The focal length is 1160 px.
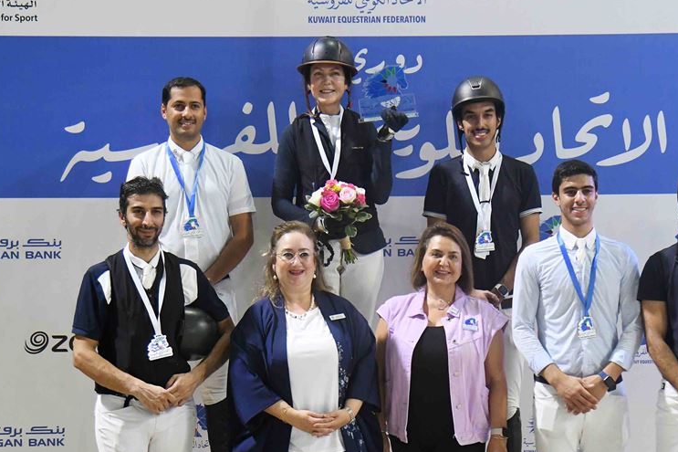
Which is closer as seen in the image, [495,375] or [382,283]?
[495,375]

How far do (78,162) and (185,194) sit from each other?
73 cm

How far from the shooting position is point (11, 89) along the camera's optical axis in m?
5.51

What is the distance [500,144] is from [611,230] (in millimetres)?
669

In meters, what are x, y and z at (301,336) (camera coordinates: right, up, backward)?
(-0.14, -0.42, -4.42)

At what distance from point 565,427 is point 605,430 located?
0.51 ft

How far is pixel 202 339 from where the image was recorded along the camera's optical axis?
444cm

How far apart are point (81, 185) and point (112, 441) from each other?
1593 millimetres

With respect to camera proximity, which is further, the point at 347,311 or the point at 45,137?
the point at 45,137

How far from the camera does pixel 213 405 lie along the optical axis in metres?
4.94

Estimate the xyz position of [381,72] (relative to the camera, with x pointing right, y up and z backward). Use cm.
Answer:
(20, 72, -548)

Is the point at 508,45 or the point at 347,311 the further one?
the point at 508,45

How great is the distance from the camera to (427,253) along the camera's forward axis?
4.54 meters

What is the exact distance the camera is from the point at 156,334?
14.4ft

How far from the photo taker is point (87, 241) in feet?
18.0

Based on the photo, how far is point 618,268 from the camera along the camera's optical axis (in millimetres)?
4588

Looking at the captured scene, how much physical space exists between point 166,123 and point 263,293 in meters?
1.30

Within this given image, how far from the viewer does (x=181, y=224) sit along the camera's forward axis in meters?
5.03

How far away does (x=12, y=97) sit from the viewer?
5512 millimetres

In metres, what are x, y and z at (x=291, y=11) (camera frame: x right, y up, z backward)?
(-0.22, 1.00, -5.49)

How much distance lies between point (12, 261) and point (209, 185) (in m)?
1.09
